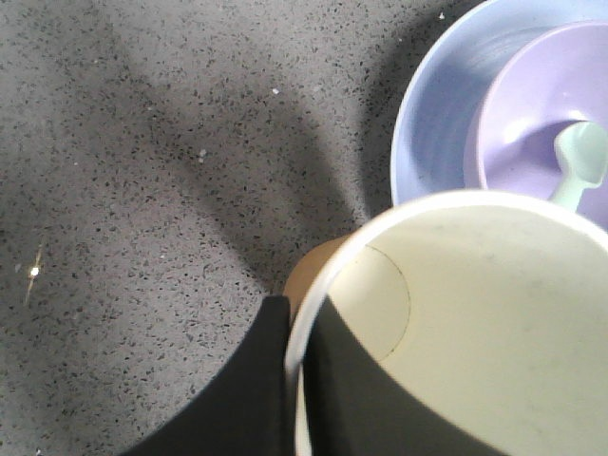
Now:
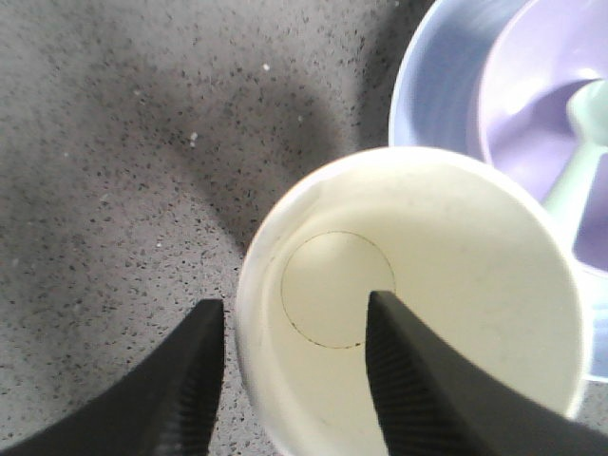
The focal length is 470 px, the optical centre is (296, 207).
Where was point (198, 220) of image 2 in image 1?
[202, 234]
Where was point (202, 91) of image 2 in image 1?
[213, 111]
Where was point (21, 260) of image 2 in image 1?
[23, 266]
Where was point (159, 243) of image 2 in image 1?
[162, 255]
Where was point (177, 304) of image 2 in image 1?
[177, 316]
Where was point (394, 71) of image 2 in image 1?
[397, 102]
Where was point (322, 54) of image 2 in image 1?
[329, 82]
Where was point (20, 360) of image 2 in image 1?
[15, 367]
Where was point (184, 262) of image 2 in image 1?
[187, 275]
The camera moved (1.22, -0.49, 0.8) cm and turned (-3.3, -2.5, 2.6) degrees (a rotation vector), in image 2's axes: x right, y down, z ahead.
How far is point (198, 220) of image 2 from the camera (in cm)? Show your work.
Match in image 1: (202, 234)
Lens distortion: small
With the camera's turn undone = (202, 234) rotated by (3.3, 2.5, -2.6) degrees = (224, 211)
Disparity in x = 224 - 198 = 26 px
Pixels from centre = 224 - 296 = -72 px
Depth = (focal length * move right - pixels from centre * move ahead) / disparity = (470 * 1.22 - (-72) * 0.8) / 26 = (573.4 - (-57.6)) / 26 = 631 / 26 = 24.3 cm
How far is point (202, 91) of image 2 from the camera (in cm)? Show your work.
Match in image 1: (213, 111)
Lens distortion: small
With the camera's turn undone = (213, 111) rotated by (3.3, 2.5, -2.6) degrees = (228, 87)
Disparity in x = 228 - 202 = 26 px
Pixels from centre = 228 - 296 = -68 px
Depth = (focal length * move right - pixels from centre * move ahead) / disparity = (470 * 1.22 - (-68) * 0.8) / 26 = (573.4 - (-54.4)) / 26 = 627.8 / 26 = 24.1 cm
